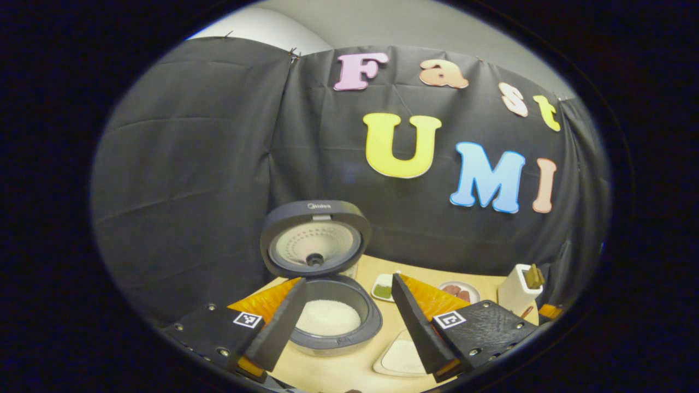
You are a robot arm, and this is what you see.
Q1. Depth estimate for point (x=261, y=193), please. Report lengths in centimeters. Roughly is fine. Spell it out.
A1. Eighty-nine centimetres.

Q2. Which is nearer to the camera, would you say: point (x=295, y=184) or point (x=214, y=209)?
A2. Point (x=214, y=209).

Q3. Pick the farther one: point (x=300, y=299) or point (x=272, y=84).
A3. Point (x=272, y=84).

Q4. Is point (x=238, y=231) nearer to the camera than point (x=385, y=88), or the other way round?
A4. Point (x=385, y=88).

